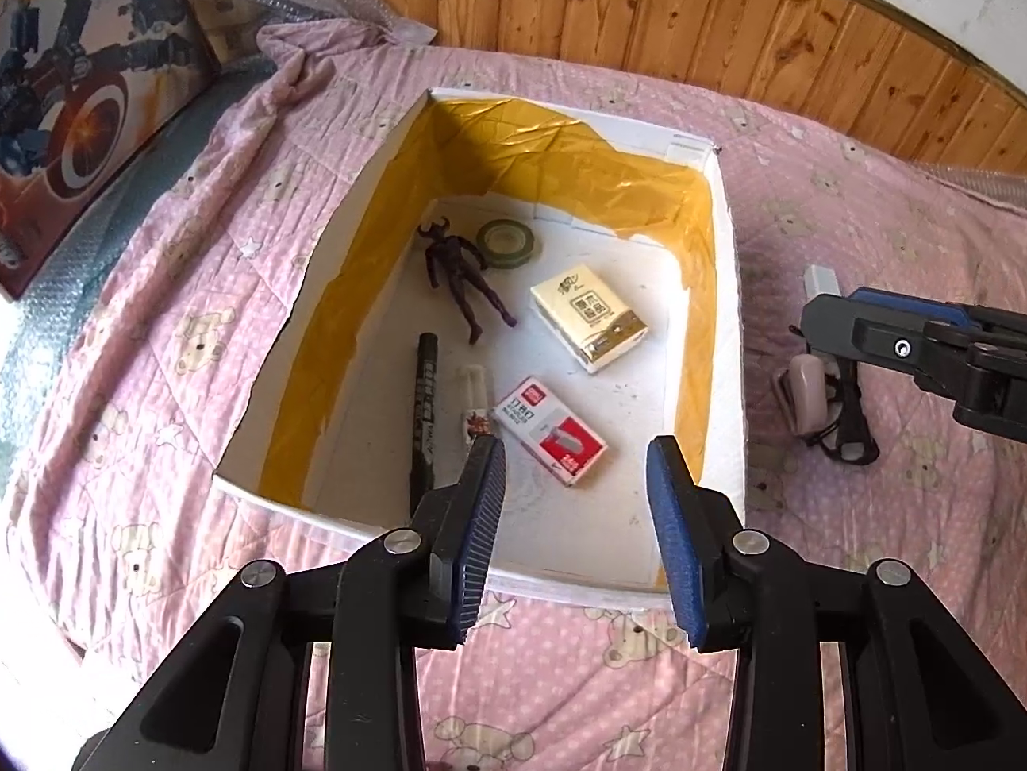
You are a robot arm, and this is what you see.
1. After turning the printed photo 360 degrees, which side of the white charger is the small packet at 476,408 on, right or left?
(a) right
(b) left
b
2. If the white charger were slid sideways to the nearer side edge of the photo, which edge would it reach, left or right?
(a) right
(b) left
a
